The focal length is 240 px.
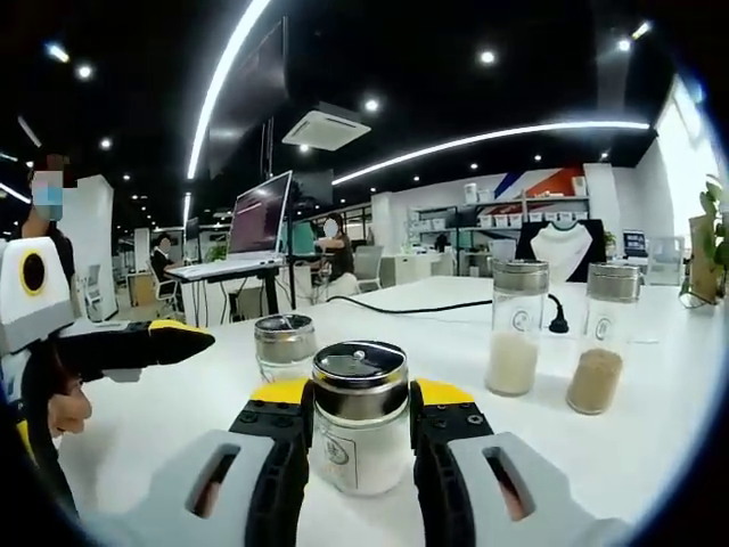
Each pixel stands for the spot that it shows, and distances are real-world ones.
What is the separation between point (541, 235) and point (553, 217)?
12.783 ft

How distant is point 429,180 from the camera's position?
5.24 m

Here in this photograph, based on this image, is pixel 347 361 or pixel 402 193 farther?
pixel 402 193

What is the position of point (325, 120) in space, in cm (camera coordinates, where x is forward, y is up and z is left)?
(252.1, 190.2, 46.4)

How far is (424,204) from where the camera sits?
217.50 inches

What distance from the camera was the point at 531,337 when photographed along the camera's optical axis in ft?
0.54

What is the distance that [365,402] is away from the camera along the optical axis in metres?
0.09

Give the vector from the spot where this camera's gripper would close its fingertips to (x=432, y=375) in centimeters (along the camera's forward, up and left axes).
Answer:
(11.0, -5.6, -6.5)

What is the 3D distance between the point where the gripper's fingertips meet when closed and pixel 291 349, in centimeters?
6.0

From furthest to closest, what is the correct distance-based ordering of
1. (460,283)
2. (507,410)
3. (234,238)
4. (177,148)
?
(177,148) → (460,283) → (234,238) → (507,410)

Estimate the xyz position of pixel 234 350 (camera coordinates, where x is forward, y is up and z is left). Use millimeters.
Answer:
(315, -117, 196)

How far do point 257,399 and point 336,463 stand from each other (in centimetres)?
5.9

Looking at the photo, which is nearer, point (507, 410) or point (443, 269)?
point (507, 410)

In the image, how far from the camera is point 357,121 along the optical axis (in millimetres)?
2713

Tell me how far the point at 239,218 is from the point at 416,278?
298.5 cm

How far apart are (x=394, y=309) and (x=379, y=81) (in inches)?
116.67

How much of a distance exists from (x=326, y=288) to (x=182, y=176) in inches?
176.94

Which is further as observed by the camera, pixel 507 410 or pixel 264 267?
pixel 264 267

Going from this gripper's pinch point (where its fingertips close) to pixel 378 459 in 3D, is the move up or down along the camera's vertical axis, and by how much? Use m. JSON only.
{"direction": "down", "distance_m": 0.036}

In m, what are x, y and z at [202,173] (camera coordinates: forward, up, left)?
(3.971, 2.132, 3.427)

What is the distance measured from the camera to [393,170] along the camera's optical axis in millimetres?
5368

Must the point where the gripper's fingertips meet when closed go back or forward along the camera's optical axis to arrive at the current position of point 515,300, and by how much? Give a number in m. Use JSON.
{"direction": "forward", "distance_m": 0.041}

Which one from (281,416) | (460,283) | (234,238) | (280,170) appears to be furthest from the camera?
(280,170)

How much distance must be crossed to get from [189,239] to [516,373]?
4786mm

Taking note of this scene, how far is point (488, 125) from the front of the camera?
309.8cm

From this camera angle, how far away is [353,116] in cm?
267.9

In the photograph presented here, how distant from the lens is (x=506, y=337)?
17.7 centimetres
